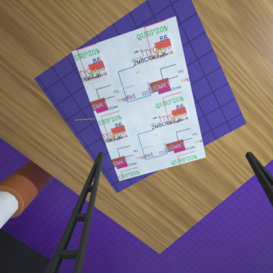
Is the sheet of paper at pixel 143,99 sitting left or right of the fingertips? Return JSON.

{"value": "left"}

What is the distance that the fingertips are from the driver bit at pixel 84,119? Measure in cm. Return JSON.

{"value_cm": 29.9}

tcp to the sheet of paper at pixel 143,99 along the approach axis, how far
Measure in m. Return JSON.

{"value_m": 0.248}

